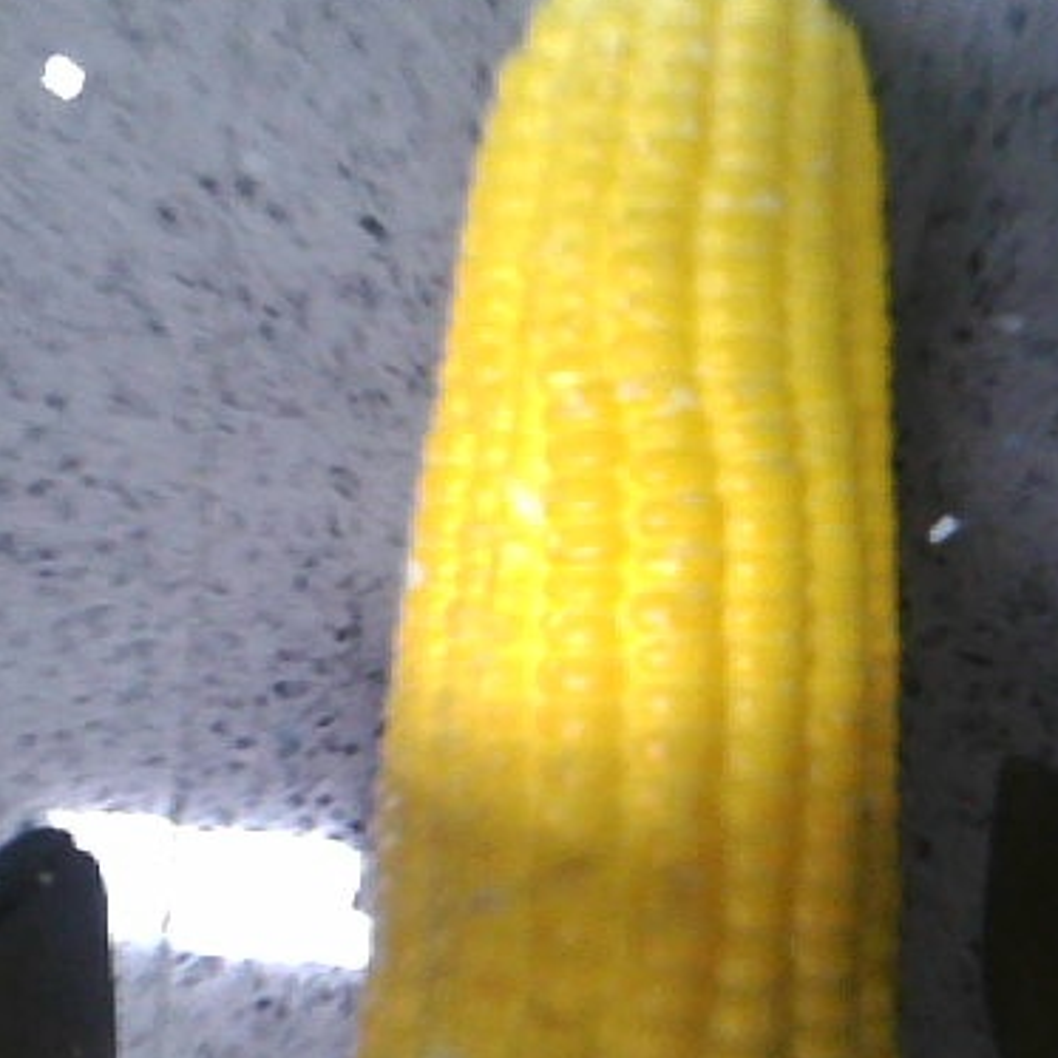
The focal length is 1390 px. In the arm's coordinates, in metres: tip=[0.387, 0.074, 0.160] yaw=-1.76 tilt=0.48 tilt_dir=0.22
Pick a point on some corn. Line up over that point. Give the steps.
Corn: at (636, 653)
Going straight down, the gripper lands at: (565, 921)
Offset right in the picture ≈ 0.006 m
Offset up in the picture ≈ 0.023 m
Picture right, in the arm's axes = (cos(yaw), sin(yaw)) = (cos(-1.76), sin(-1.76)) = (-0.188, -0.982)
Picture up, in the arm's axes = (-sin(yaw), cos(yaw)) = (0.982, -0.188)
Move = offset right × picture right + offset up × picture up = 0.006 × (-0.188, -0.982) + 0.023 × (0.982, -0.188) = (0.021, -0.010) m
Goal = tip + move = (0.387, 0.074) + (0.021, -0.010) = (0.408, 0.064) m
Distance to move = √(0.021² + (-0.010)²) = 0.023 m
Lined up already (within 0.02 m)? 0.023 ≥ 0.02, so no
